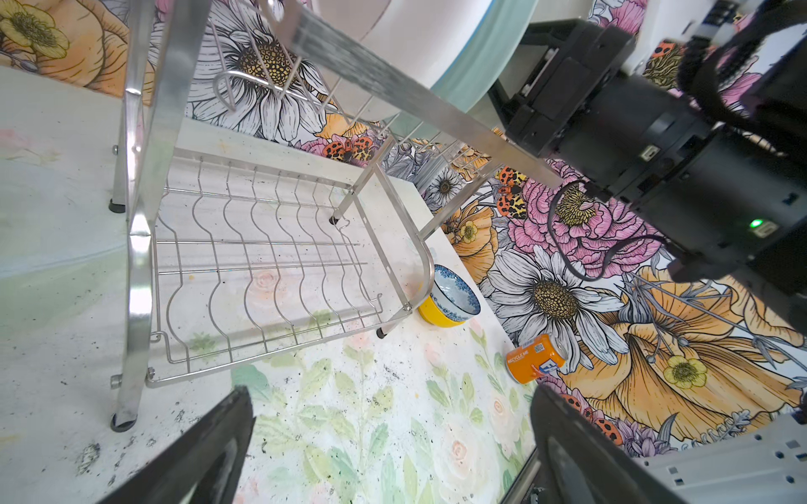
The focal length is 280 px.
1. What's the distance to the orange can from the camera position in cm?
Estimated at 58.2 centimetres.
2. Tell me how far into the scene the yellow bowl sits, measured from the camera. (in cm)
52.5 centimetres, roughly.
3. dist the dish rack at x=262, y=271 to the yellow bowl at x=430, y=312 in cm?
Straight line: 29.4 centimetres.
